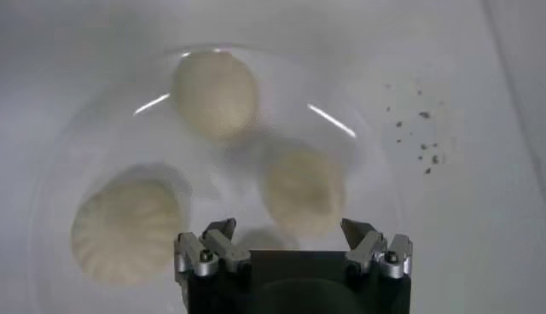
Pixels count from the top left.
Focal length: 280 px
measured depth of the spot at pixel column 449, row 42 (mm) = 349
distance camera to the spot at pixel column 31, row 228 (mm) = 232
the spot at pixel column 242, row 66 observed depth (mm) = 272
